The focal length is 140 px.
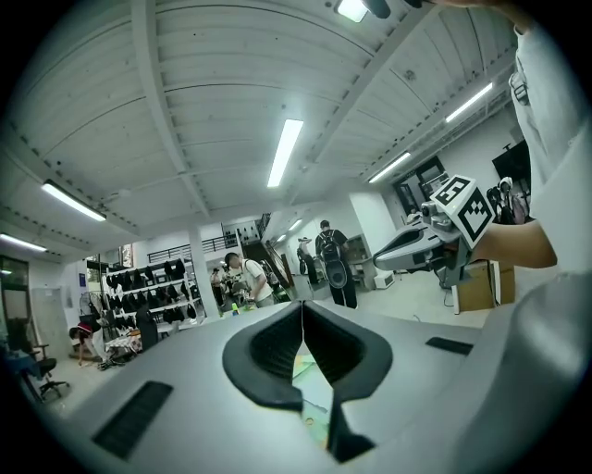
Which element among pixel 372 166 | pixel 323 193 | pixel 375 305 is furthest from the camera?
pixel 323 193

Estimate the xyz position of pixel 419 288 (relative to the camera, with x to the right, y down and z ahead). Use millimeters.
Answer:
(2260, 994, 2017)

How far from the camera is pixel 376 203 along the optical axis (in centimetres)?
375.6

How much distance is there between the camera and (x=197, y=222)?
2.803m

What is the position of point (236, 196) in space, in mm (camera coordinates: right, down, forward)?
(-1343, -839, 2879)

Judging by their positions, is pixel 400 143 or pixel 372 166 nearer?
pixel 400 143

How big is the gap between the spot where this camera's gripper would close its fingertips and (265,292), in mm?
1808

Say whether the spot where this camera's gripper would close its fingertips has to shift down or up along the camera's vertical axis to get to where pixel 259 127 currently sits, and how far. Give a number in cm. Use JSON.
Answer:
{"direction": "up", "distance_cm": 140.3}

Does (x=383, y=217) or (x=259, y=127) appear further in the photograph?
(x=383, y=217)

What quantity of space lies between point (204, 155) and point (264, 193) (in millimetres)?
1688

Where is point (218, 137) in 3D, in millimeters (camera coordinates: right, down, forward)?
(-973, -1207, 1392)

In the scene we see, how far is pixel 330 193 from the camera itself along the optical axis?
3997 mm

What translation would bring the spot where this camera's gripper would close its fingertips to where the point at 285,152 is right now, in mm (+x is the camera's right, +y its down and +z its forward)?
(-155, -1054, 1439)

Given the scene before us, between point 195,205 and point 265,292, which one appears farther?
point 195,205

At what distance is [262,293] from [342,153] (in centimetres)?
284.4

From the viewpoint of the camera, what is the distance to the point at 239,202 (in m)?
3.139

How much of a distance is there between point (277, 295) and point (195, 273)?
1986mm

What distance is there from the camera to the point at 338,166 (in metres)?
2.872

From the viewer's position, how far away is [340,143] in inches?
85.35

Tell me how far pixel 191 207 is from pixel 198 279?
1.530 metres

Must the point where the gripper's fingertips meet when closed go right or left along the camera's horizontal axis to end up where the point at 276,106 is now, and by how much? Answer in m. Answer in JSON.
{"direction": "left", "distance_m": 0.252}

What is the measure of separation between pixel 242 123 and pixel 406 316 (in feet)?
10.795

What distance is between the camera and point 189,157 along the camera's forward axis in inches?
57.74

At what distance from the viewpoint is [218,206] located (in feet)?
9.856

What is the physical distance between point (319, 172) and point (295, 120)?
1957mm

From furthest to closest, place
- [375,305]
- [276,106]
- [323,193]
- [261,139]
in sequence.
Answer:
[323,193] > [375,305] > [261,139] > [276,106]

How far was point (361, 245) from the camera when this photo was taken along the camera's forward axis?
325.7cm
